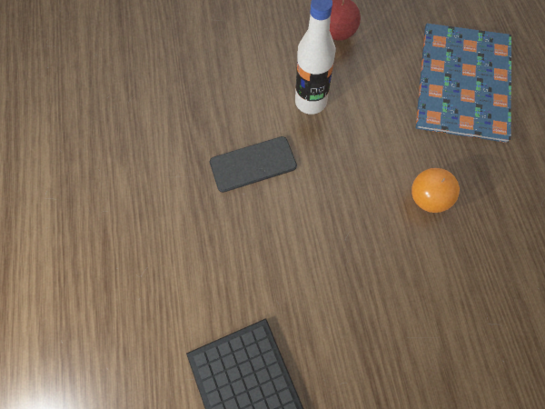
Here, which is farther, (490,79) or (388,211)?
(490,79)

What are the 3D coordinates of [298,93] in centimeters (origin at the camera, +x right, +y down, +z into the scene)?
(4.6, -19.7, 79.3)

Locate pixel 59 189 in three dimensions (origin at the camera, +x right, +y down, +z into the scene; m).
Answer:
(-0.373, -0.026, 0.780)

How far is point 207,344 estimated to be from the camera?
26.26 inches

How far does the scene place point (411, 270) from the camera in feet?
2.349

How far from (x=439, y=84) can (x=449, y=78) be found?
0.081 ft

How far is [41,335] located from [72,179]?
0.876ft

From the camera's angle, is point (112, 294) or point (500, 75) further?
point (500, 75)

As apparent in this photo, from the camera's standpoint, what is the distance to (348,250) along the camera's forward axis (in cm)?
73.0

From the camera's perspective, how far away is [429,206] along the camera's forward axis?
2.337ft

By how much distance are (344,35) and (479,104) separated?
27.9 cm

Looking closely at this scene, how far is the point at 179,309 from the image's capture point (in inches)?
27.52

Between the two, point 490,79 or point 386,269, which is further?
point 490,79

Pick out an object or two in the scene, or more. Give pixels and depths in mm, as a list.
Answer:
- bottle (315, 59): 694 mm
- book (465, 83): 836 mm
- phone (252, 164): 783 mm

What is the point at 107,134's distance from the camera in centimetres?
82.0

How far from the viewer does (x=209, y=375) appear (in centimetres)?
64.6

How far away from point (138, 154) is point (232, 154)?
170mm

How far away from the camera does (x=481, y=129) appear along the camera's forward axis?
2.621ft
